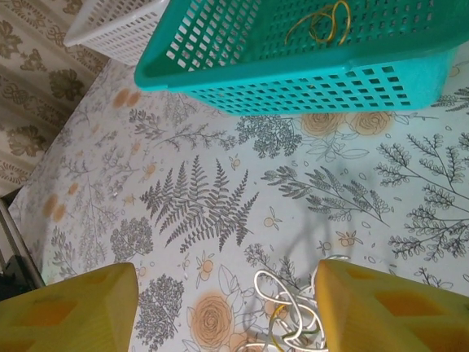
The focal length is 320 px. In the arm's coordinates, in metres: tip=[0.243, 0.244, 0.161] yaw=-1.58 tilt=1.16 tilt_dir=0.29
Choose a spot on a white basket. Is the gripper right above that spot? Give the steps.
White basket: at (116, 21)
Where the gripper would land: (361, 331)
Error right in the image ≈ -0.169 m
Error up in the image ≈ 0.332 m
Image right, in the arm's axes = (cos(yaw), sin(yaw)) = (cos(-1.58), sin(-1.58)) = (-0.009, -1.000)
Image up, in the arm's axes = (-sin(yaw), cos(yaw)) = (1.000, -0.009)
Move = error right × image right + error up × image up = -0.169 × (-0.009, -1.000) + 0.332 × (1.000, -0.009) = (0.334, 0.166) m
Target = tip + move = (0.243, 0.244) + (0.334, 0.166) = (0.577, 0.410) m
Length of the move = √(0.334² + 0.166²) = 0.373 m
Lined up (within 0.02 m)? 0.373 ≥ 0.02, so no
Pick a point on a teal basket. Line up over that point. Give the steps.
Teal basket: at (217, 50)
Where the gripper would land: (361, 331)
Error right in the image ≈ -0.066 m
Error up in the image ≈ 0.268 m
Image right, in the arm's axes = (cos(yaw), sin(yaw)) = (cos(-1.58), sin(-1.58)) = (-0.009, -1.000)
Image up, in the arm's axes = (-sin(yaw), cos(yaw)) = (1.000, -0.009)
Move = error right × image right + error up × image up = -0.066 × (-0.009, -1.000) + 0.268 × (1.000, -0.009) = (0.269, 0.064) m
Target = tip + move = (0.243, 0.244) + (0.269, 0.064) = (0.512, 0.308) m
Length of the move = √(0.269² + 0.064²) = 0.277 m
Lined up to begin with (within 0.02 m)? 0.277 ≥ 0.02, so no
